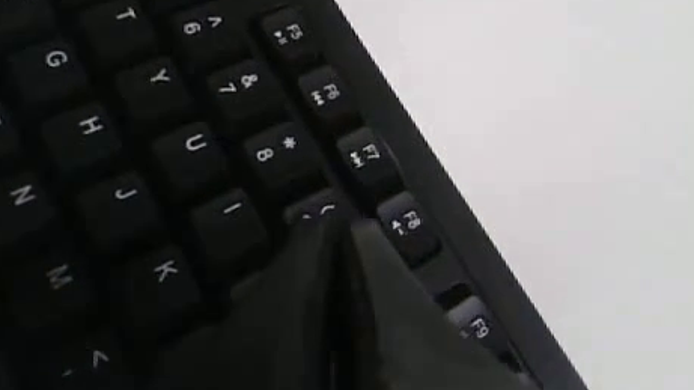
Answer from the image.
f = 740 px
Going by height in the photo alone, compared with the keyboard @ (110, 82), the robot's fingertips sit lower.
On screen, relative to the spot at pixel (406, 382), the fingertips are higher.
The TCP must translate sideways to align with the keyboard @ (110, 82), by 5.2 centimetres left.
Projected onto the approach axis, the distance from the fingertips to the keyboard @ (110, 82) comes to 6.7 centimetres.
